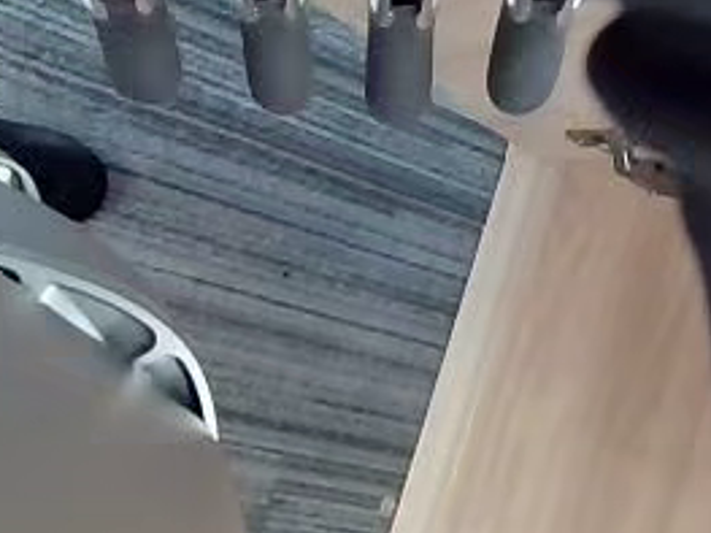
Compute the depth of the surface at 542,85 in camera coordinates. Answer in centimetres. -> 15.0 centimetres
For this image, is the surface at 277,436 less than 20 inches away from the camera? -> no
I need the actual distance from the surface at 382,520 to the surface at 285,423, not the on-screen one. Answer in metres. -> 0.134 metres
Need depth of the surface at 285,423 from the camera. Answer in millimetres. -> 681 millimetres
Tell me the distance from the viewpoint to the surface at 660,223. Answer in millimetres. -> 712 millimetres
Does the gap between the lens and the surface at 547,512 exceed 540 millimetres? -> yes
